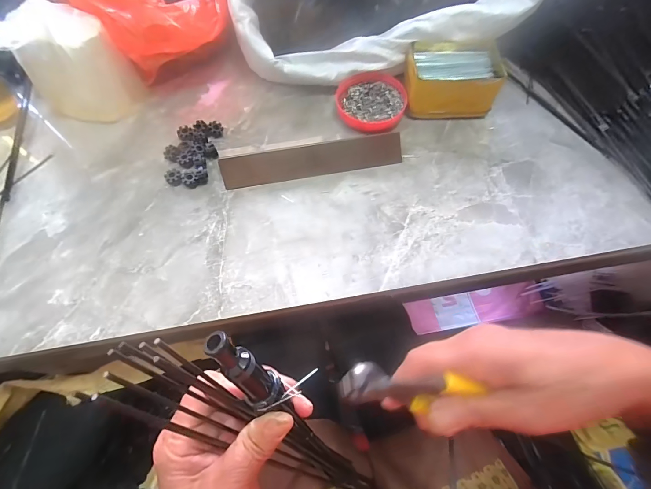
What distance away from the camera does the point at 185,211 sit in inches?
15.59

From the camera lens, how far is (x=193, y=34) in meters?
0.433

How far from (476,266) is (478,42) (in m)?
0.286

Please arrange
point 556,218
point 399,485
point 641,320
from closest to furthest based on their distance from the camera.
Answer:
point 556,218
point 399,485
point 641,320

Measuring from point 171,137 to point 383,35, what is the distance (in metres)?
0.305

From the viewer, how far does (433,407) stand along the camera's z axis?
0.734 ft

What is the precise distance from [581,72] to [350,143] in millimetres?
322

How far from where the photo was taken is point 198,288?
13.95 inches

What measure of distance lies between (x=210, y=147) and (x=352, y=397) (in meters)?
0.339

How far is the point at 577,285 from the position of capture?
81.3 cm

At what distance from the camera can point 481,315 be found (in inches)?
44.46

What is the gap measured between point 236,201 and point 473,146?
305 millimetres

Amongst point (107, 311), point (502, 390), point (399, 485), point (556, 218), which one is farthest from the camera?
point (399, 485)

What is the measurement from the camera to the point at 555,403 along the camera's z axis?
0.650 ft

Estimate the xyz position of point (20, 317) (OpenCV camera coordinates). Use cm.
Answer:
(-31.2, 7.5, 34.5)

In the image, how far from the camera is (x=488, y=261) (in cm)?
36.1

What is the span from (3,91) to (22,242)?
0.237 meters

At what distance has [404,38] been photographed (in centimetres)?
43.1

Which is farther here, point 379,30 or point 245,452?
point 379,30

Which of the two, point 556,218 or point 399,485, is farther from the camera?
point 399,485

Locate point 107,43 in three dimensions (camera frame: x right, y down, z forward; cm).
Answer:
(-26.4, -24.4, 41.0)

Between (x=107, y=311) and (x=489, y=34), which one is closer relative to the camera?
(x=107, y=311)

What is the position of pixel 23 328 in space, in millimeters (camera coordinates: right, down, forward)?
(-304, 85, 340)
